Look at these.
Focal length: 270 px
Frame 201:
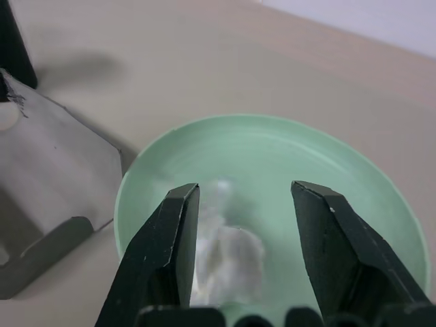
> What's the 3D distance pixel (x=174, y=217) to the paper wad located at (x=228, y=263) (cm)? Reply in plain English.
The segment joining pixel (x=174, y=217) and the paper wad located at (x=228, y=263) has a length of 9.8 centimetres.
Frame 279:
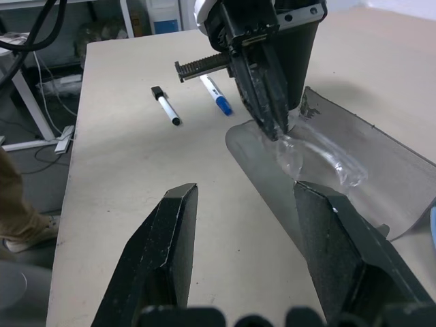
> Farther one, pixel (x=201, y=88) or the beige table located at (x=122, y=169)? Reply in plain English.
Between the beige table located at (x=122, y=169) and pixel (x=201, y=88), the one that lies farther from the camera is pixel (x=201, y=88).
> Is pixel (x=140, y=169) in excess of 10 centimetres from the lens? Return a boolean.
true
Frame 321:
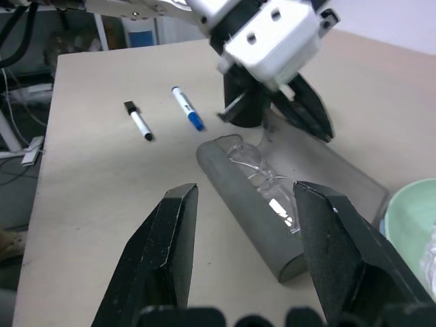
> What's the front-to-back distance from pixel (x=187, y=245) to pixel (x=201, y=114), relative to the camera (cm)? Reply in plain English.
Subtracting the depth of pixel (x=187, y=245) from that of pixel (x=201, y=114) gives 29.6 centimetres.
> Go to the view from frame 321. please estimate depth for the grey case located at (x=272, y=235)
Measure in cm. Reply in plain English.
The range from the camera to the grey case located at (x=272, y=235) is 18.5 centimetres.
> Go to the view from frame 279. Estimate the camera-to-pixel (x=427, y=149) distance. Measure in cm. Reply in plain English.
Pixel (x=427, y=149) appears at a camera distance of 25.9 centimetres.
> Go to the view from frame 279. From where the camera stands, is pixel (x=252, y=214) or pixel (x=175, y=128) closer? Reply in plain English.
In the depth comparison of pixel (x=252, y=214) and pixel (x=175, y=128), the closer one is pixel (x=252, y=214).
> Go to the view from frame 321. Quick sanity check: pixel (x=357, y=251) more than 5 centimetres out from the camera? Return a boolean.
true
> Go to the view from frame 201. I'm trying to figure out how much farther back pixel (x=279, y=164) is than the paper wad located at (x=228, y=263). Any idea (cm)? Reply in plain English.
Pixel (x=279, y=164) sits deeper in the scene than the paper wad located at (x=228, y=263), by 7.2 centimetres.
